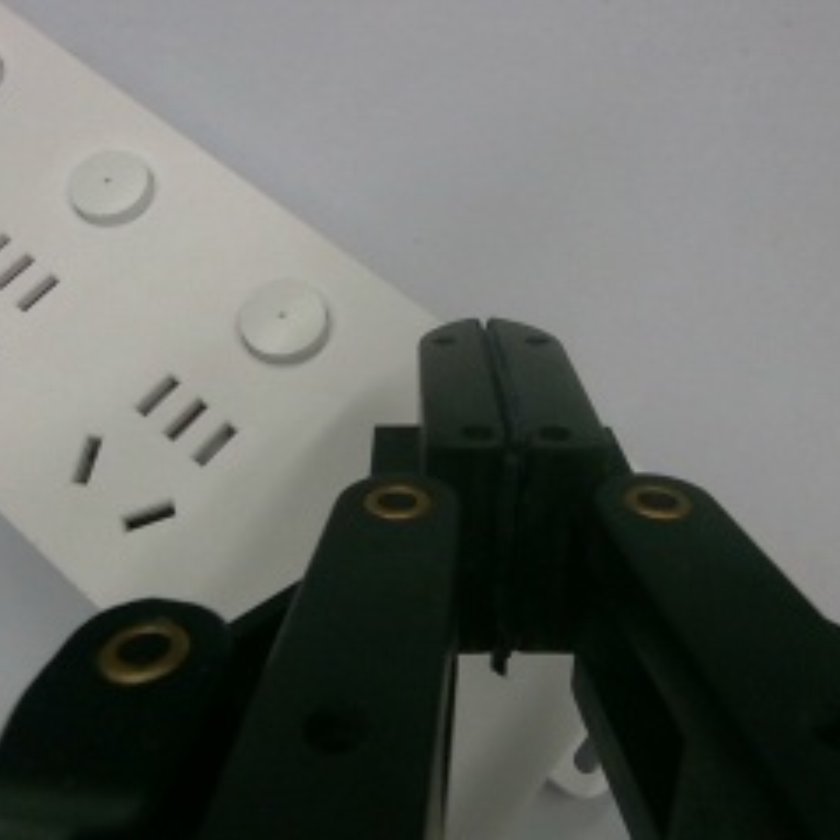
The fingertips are 4.4 centimetres off the table.
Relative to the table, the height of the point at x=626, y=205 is 0.0 centimetres.
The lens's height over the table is 14.2 centimetres.
